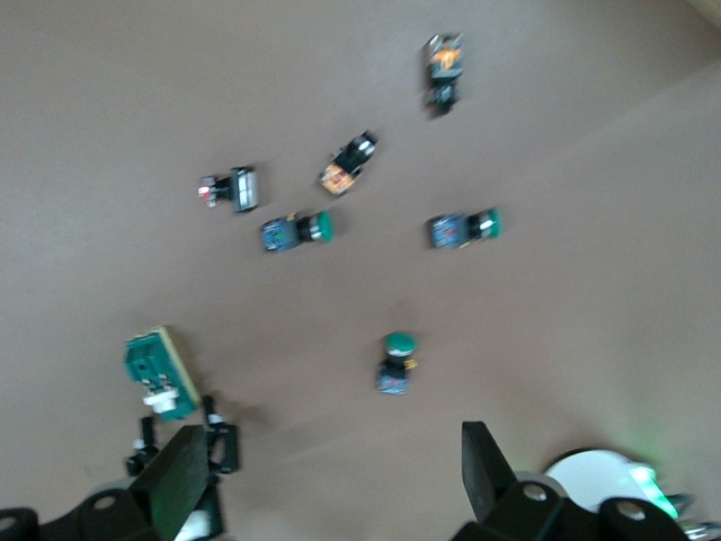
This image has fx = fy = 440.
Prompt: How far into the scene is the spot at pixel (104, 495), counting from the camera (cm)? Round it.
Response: 10cm

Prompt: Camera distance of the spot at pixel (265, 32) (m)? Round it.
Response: 0.47m

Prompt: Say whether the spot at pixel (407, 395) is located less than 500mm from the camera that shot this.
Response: nope

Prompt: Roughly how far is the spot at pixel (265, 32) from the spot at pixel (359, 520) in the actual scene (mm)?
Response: 682mm

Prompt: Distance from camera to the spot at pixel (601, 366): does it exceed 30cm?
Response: yep

